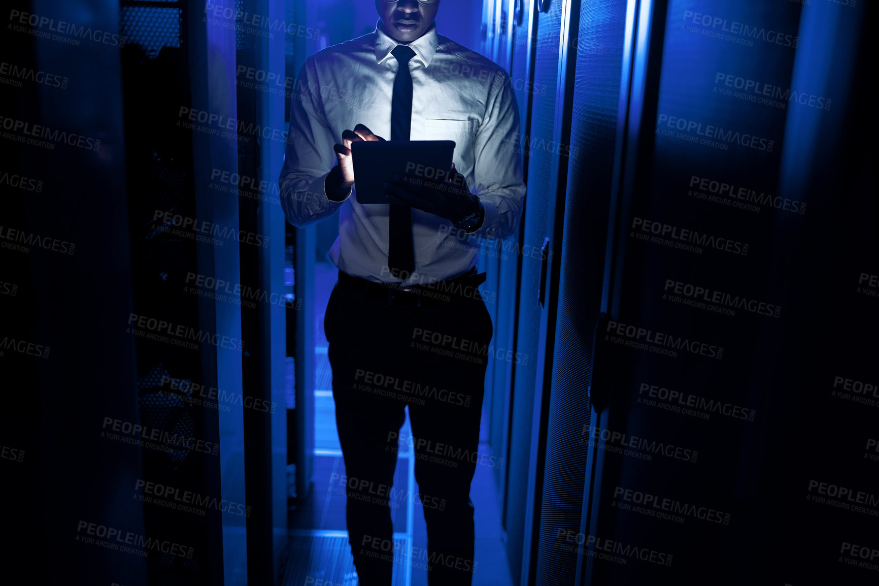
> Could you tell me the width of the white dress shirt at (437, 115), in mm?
639 mm
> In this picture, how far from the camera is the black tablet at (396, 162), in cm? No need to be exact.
193 cm
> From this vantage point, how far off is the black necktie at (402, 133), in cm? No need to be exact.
218 cm
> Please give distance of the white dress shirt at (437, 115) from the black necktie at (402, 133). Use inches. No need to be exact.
4 in
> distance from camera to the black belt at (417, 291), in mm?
2180 mm
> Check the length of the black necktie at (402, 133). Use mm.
576 mm
